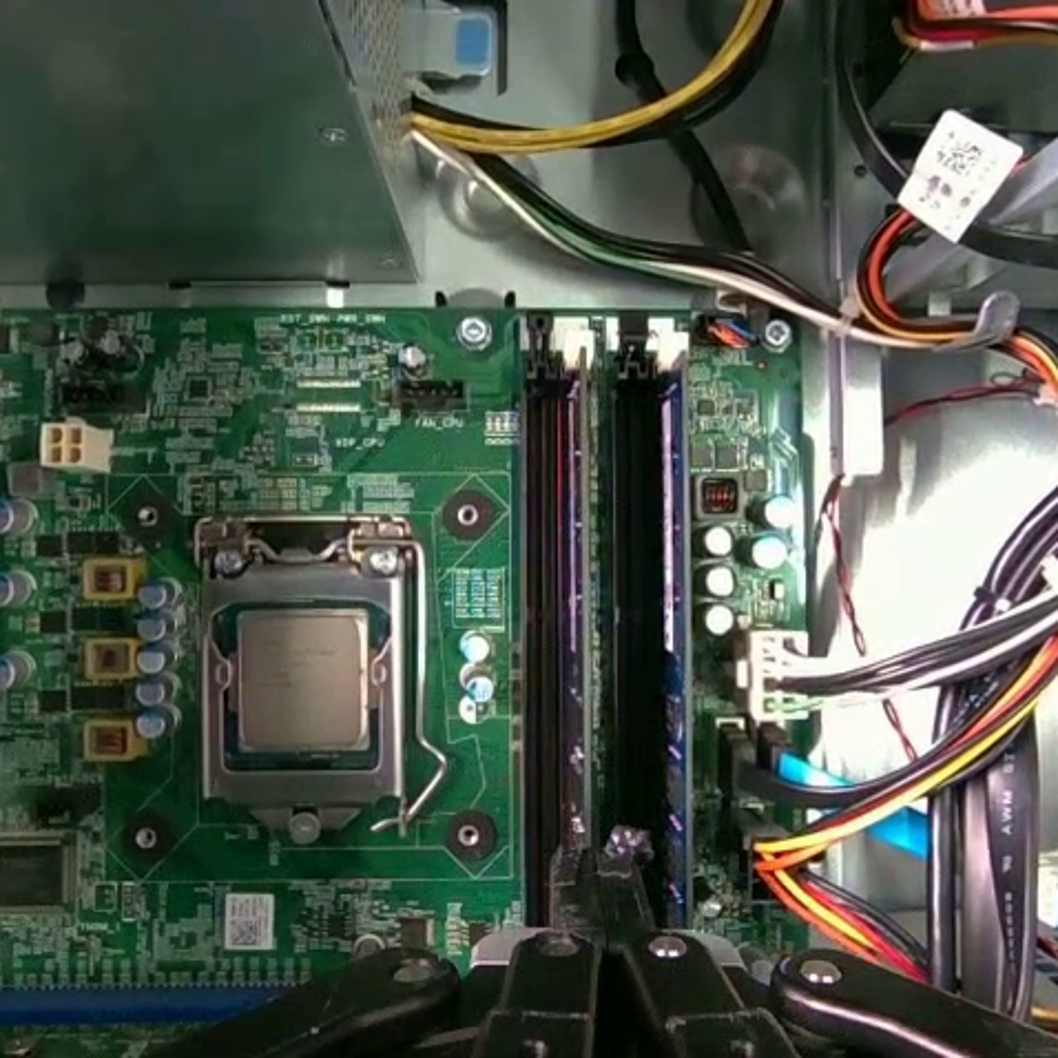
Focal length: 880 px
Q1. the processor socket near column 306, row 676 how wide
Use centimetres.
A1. 3.0

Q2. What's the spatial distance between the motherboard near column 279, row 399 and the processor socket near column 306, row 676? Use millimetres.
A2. 66

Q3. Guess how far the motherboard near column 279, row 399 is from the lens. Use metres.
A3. 0.209

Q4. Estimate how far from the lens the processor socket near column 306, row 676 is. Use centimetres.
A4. 20.1

